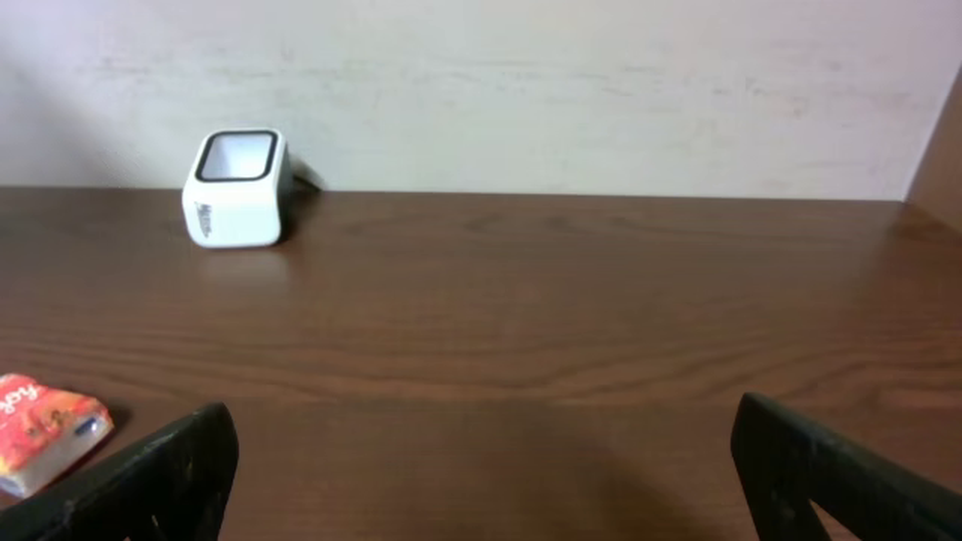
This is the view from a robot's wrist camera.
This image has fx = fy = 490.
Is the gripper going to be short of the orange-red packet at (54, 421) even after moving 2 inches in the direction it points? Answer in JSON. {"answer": true}
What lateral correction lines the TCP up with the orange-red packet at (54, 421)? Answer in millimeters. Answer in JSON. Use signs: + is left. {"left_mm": 224}
